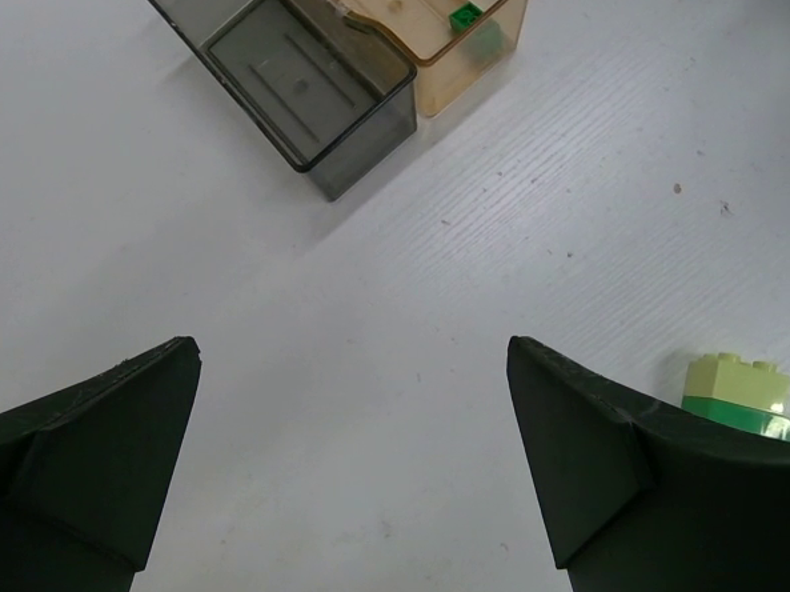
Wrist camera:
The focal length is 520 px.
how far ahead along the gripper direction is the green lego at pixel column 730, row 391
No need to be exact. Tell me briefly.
It's 0.03 m.
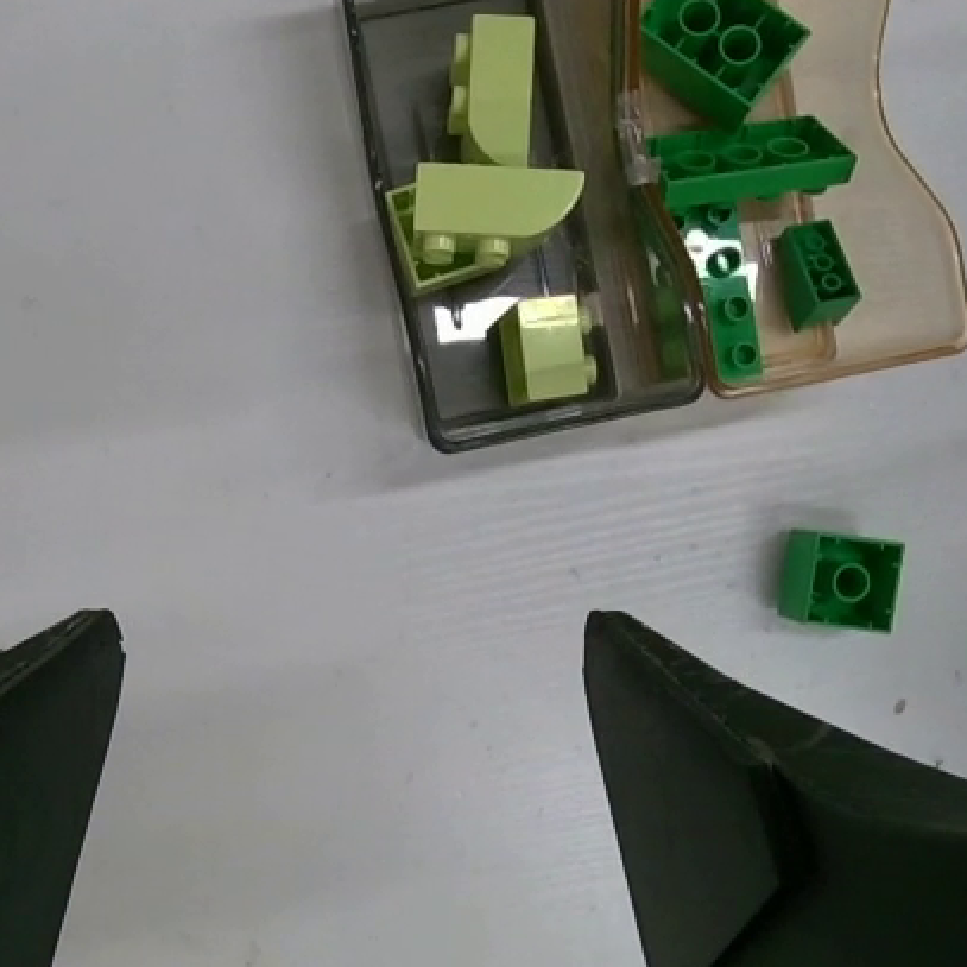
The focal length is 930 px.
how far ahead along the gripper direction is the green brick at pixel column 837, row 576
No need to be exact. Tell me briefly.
It's 0.11 m.
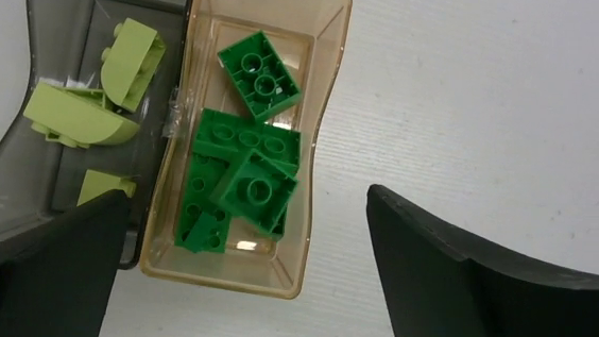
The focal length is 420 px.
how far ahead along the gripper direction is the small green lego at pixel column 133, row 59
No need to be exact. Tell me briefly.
It's 0.11 m.
